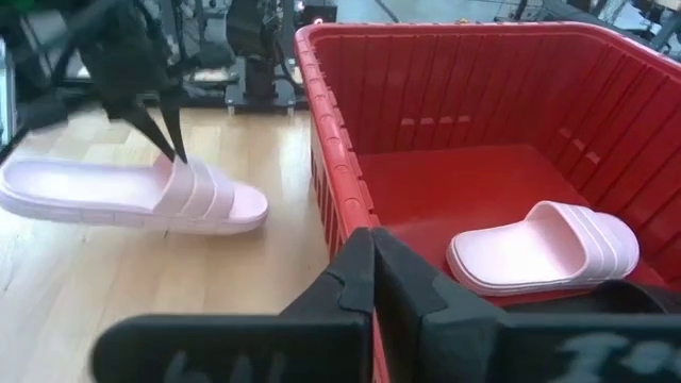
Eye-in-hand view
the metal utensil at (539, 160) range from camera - no metal utensil in view
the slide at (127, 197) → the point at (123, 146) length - 228 mm
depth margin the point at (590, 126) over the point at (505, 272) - 120 mm
